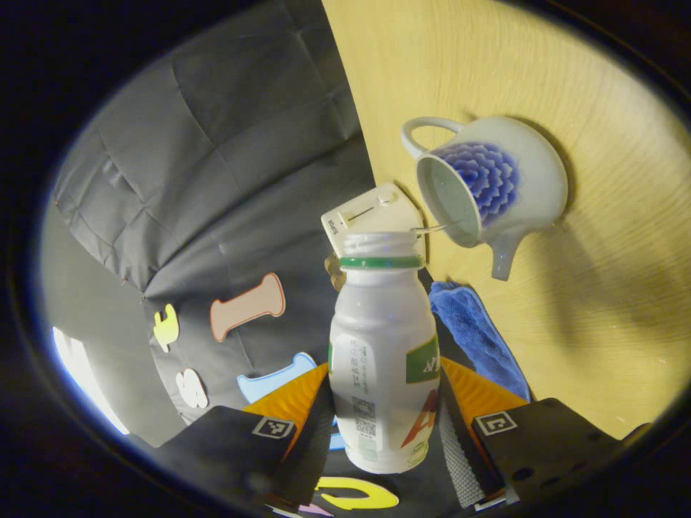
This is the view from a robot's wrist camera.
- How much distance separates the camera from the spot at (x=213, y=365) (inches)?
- About 22 in
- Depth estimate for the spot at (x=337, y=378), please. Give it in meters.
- About 0.10 m
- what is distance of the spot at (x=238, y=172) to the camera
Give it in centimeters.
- About 60 cm
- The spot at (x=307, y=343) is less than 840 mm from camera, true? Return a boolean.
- True
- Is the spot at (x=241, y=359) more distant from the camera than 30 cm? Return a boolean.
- True
